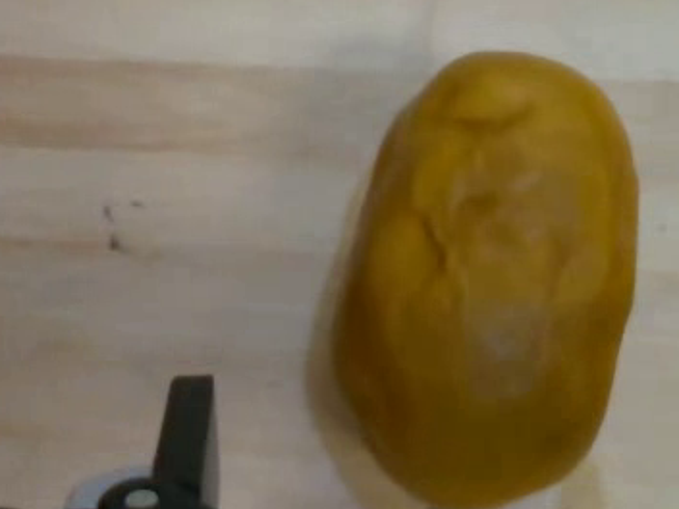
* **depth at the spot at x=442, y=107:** 9 inches
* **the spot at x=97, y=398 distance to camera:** 11 inches
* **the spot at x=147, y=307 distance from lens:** 11 inches
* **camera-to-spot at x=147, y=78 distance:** 12 inches
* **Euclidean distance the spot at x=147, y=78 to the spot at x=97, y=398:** 3 inches
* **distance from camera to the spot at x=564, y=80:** 9 inches
